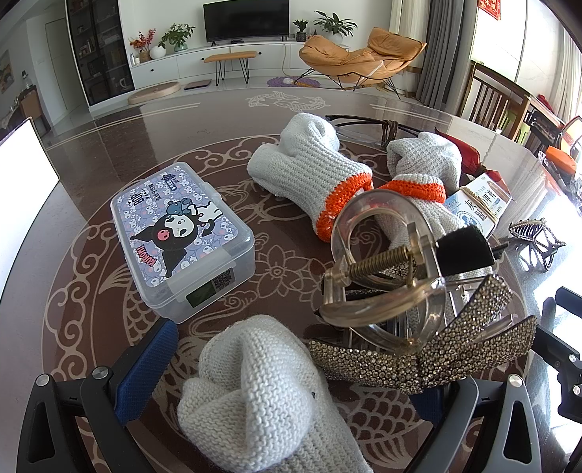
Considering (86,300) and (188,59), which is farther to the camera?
(188,59)

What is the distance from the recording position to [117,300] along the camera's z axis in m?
0.13

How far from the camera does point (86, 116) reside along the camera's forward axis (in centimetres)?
177.7

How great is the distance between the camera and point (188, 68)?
1842mm

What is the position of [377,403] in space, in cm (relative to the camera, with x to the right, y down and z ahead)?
(4.7, 8.7, 10.3)

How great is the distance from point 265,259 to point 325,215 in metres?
0.05

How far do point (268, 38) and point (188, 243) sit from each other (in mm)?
2573

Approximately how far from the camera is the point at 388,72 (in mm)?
1309

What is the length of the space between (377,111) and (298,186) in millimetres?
285

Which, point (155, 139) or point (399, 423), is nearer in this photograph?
point (399, 423)

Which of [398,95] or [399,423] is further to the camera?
[398,95]

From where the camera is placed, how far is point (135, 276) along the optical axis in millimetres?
107

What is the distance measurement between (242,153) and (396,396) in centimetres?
24.3

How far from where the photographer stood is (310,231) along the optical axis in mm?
176

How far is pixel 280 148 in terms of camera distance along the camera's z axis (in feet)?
0.63

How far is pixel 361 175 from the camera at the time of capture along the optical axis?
0.527 feet

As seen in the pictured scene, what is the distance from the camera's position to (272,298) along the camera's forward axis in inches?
5.59

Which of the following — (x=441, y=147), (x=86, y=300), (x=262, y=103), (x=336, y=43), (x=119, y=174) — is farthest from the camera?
(x=336, y=43)

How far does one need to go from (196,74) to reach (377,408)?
265.2 cm

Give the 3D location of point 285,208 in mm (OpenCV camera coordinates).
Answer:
(-4, -21, 189)

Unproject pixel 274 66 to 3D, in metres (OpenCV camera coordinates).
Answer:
(-0.129, -1.622, 1.934)

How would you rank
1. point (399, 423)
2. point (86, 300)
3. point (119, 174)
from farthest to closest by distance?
point (119, 174)
point (86, 300)
point (399, 423)

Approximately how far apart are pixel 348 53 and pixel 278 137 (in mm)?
1721
